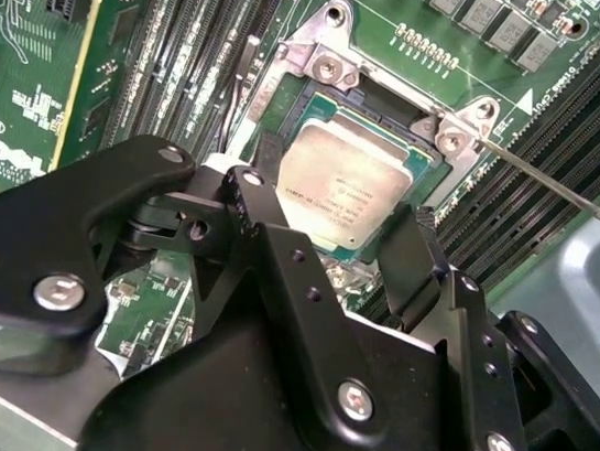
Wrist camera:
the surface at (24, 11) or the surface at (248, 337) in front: surface at (248, 337)
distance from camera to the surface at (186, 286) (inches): 8
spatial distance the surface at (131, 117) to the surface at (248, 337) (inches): 4
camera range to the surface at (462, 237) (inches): 6
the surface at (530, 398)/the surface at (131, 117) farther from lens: surface at (131, 117)
